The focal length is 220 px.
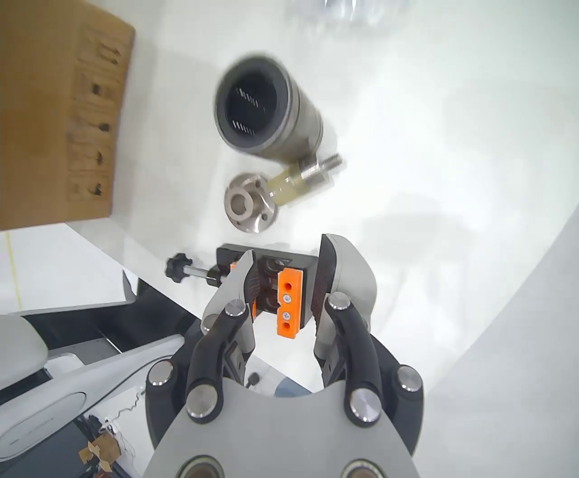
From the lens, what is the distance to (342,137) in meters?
0.171

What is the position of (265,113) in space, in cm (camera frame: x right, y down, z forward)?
(-1.5, -8.9, 15.1)

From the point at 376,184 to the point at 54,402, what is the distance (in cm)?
56.9

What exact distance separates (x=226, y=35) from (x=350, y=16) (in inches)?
4.31

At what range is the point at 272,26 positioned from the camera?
169mm

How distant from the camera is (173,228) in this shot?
26.6 cm

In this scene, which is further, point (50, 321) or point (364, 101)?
point (50, 321)

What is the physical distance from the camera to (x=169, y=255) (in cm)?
27.8

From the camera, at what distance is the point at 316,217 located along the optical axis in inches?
7.65

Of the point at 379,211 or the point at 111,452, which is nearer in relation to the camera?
the point at 379,211

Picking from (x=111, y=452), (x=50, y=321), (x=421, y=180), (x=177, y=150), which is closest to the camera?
(x=421, y=180)

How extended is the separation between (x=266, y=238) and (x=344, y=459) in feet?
0.573

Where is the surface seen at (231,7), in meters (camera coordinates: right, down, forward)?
(-0.049, -0.208, 0.177)

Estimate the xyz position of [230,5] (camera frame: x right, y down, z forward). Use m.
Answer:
(-0.050, -0.210, 0.177)

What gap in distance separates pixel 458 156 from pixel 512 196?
0.146ft

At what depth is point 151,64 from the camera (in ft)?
0.725

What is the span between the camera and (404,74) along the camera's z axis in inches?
5.76

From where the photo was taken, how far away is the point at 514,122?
13.0 centimetres

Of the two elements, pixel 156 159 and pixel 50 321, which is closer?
pixel 156 159

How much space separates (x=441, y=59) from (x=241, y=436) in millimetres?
228

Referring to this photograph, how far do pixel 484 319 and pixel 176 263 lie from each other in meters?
0.290

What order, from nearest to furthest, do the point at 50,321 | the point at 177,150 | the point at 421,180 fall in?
the point at 421,180, the point at 177,150, the point at 50,321

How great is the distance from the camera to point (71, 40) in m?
0.183
